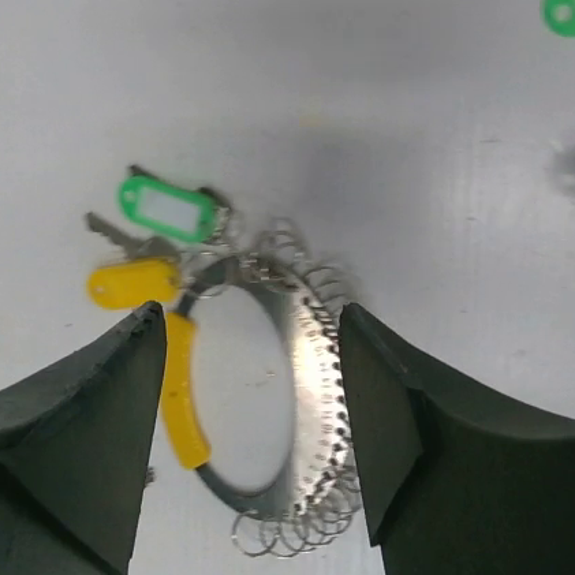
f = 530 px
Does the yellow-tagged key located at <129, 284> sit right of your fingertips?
No.
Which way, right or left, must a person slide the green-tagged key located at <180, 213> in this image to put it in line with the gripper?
Right.
